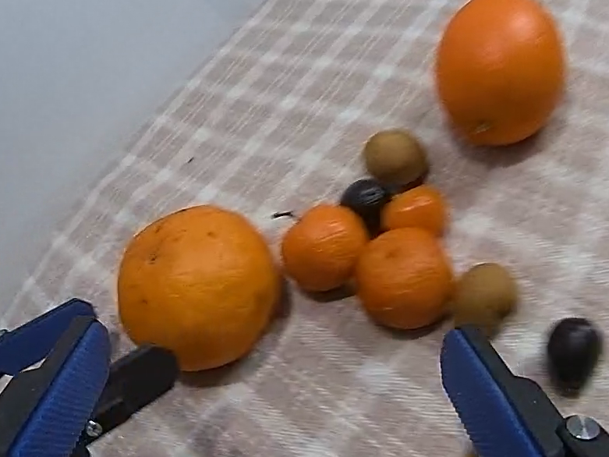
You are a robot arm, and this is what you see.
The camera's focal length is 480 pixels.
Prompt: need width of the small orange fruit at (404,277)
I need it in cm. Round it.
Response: 4 centimeters.

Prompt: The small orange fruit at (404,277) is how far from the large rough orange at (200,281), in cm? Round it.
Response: 8 centimeters.

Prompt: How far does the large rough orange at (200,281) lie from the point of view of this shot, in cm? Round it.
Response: 19 centimeters.

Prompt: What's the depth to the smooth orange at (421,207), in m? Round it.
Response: 0.20 meters.

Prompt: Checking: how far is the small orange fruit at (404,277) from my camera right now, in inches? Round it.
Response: 7 inches.

